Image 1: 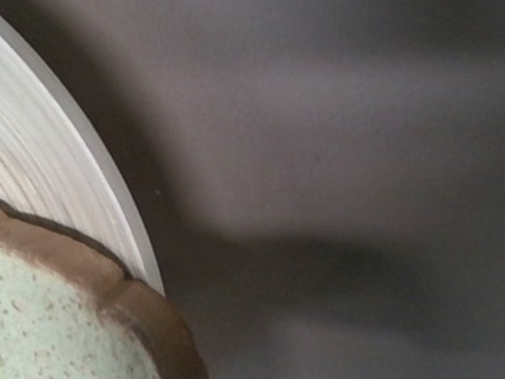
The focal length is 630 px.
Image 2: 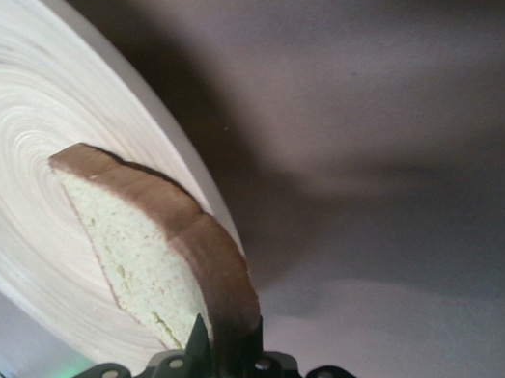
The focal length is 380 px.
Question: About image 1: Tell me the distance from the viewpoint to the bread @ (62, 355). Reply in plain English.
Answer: The depth of the bread @ (62, 355) is 0.213 m.

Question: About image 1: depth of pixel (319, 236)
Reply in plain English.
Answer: From the lens, pixel (319, 236) is about 0.229 m away.

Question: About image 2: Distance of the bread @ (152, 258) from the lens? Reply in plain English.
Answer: The camera sees the bread @ (152, 258) at a depth of 0.158 m.

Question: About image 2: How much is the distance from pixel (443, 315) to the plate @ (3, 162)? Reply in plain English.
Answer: The 3D distance between pixel (443, 315) and the plate @ (3, 162) comes to 0.291 m.

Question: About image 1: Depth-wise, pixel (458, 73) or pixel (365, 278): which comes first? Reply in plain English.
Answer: Looking at pixel (458, 73) and pixel (365, 278), what sits nearer the lens is pixel (458, 73).

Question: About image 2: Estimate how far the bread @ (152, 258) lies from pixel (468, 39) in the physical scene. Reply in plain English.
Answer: The segment joining pixel (468, 39) and the bread @ (152, 258) has a length of 0.139 m.

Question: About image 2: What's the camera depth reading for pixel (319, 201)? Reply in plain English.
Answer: The estimated depth of pixel (319, 201) from the camera is 0.173 m.

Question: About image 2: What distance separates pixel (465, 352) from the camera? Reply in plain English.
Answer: Looking through the camera, pixel (465, 352) is about 0.181 m away.

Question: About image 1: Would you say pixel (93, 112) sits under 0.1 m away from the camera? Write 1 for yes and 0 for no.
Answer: 0

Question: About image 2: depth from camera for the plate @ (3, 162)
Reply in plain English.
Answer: From where the picture was taken, the plate @ (3, 162) is about 0.262 m away.

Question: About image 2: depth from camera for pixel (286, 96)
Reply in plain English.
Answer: Pixel (286, 96) lies at roughly 0.153 m from the camera.

